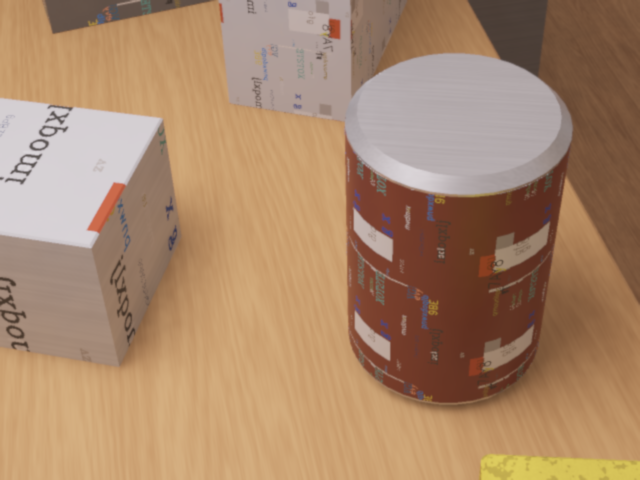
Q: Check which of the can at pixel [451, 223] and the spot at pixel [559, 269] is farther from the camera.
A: the spot at pixel [559, 269]
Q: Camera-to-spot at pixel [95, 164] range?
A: approximately 41.5 cm
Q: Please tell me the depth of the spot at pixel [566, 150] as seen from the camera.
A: approximately 34.9 cm
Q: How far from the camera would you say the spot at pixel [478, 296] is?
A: approximately 36.6 cm
